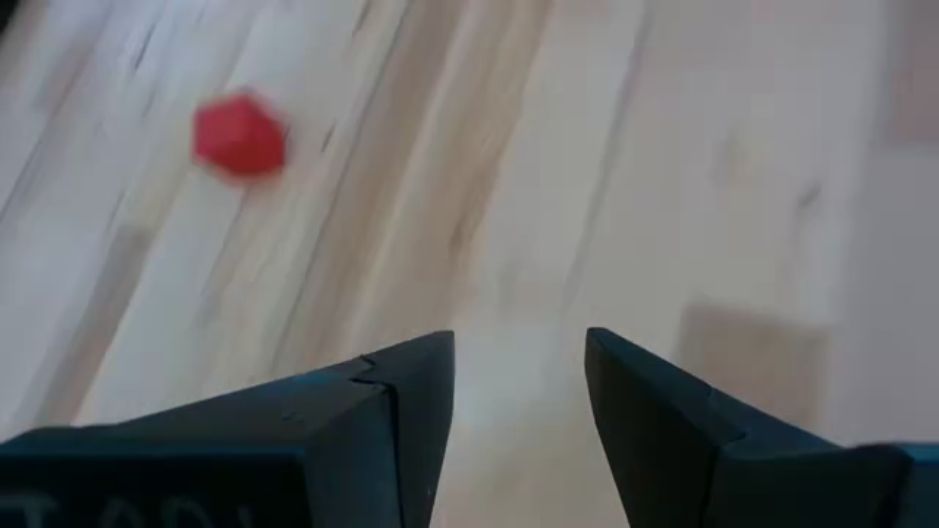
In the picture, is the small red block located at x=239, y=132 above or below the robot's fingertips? Above
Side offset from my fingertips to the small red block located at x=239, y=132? Left: 12.0 cm
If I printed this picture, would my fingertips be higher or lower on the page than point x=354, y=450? Higher
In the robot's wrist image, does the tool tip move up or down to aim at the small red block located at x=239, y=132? Up
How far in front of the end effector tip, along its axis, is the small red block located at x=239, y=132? 13.3 cm
